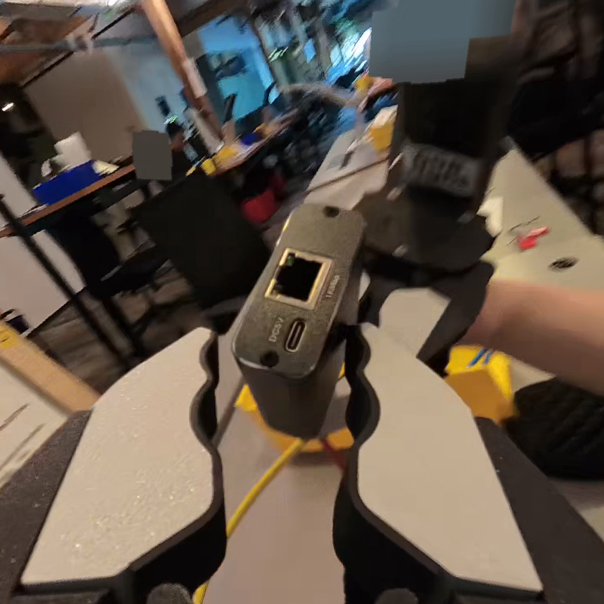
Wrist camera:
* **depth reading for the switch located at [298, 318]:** 4.3 inches
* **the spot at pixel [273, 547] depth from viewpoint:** 16.9 inches
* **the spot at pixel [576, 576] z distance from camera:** 2.3 inches
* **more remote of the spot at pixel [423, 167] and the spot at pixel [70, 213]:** the spot at pixel [70, 213]
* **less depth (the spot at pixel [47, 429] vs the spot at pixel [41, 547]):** the spot at pixel [41, 547]
